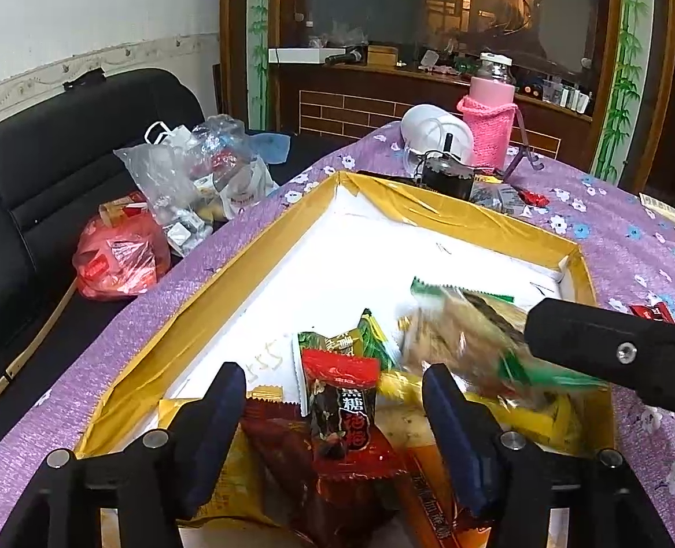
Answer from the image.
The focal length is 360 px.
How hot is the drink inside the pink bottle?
The photo can't show the temperature of anything inside the bottle, so I can't tell.

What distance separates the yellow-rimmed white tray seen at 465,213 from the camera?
289 millimetres

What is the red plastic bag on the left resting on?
The black sofa

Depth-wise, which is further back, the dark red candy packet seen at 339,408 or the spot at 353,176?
The spot at 353,176

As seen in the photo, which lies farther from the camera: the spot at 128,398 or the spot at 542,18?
The spot at 542,18

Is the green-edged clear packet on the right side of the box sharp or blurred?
Blurred

